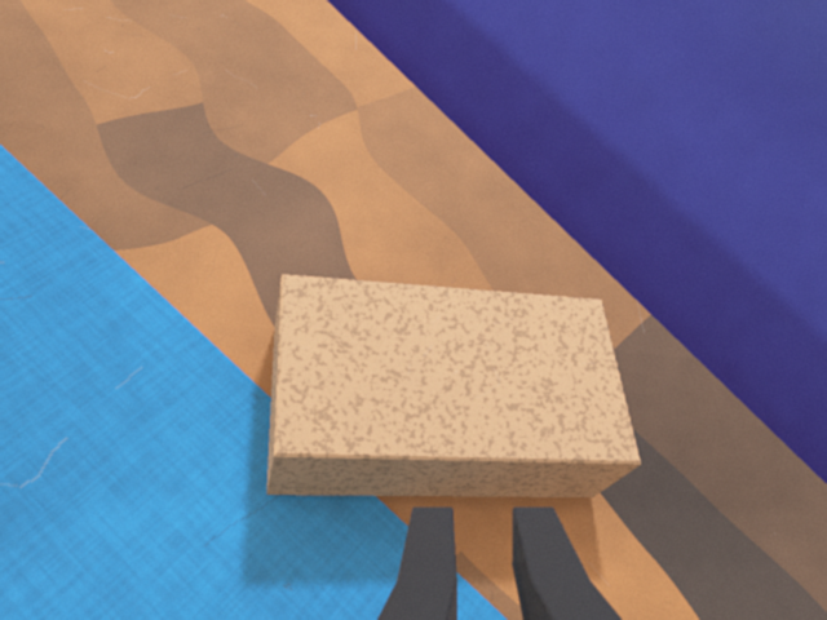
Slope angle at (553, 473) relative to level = 90 deg
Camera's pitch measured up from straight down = 35 deg
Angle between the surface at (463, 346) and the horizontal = 0 deg
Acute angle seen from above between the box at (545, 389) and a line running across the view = 4 deg
